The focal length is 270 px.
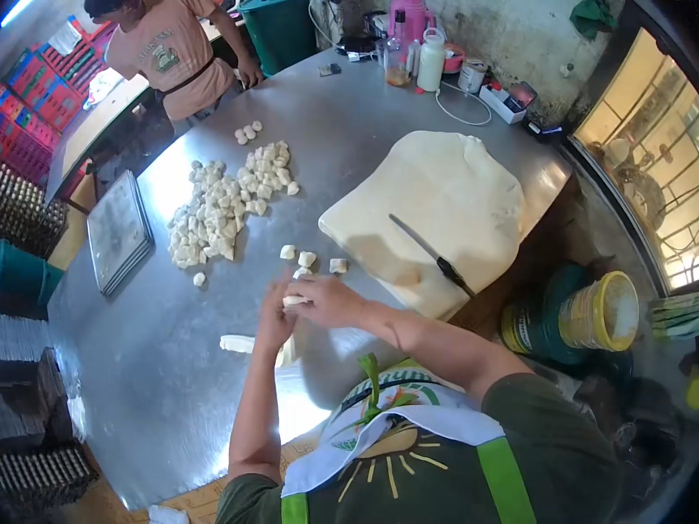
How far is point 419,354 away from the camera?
38.9 cm

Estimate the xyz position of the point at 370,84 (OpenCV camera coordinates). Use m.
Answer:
(0.093, -0.715, 0.913)

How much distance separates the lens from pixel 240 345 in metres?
0.627

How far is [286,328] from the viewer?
483 millimetres

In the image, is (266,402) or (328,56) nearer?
(266,402)

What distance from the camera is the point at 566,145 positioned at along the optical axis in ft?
2.423

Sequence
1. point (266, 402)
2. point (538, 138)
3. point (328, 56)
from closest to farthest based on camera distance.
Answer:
point (266, 402), point (538, 138), point (328, 56)

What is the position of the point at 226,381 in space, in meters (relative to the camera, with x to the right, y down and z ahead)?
(-0.324, 0.320, 0.610)

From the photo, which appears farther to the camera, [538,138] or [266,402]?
[538,138]

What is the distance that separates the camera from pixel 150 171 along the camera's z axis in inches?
33.63

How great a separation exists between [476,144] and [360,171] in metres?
0.400

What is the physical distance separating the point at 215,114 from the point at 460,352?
47.32 inches

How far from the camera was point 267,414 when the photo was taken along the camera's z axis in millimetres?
396

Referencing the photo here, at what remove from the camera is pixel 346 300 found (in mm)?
435

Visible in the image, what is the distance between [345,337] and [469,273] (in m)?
0.347

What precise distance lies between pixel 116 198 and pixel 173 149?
1.059 ft

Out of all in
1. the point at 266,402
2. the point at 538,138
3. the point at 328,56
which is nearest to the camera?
the point at 266,402

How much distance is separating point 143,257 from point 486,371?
40.01 inches

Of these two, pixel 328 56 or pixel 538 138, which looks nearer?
pixel 538 138

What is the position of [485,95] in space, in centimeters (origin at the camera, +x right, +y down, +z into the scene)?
(56.6, -68.2, 84.1)

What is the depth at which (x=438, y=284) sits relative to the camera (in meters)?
0.633

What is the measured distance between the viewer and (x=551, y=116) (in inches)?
27.52

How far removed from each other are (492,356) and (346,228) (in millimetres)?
468
